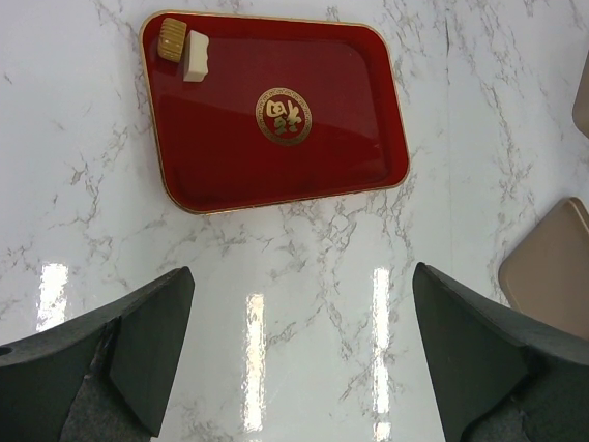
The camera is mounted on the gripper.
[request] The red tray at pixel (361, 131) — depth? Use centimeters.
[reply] 41.0 cm
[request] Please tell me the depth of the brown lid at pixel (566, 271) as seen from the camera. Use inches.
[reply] 20.2 in
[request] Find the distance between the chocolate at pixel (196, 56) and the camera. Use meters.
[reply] 0.329 m
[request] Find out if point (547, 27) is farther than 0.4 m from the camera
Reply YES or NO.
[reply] YES
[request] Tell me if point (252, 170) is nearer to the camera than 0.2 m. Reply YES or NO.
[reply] NO
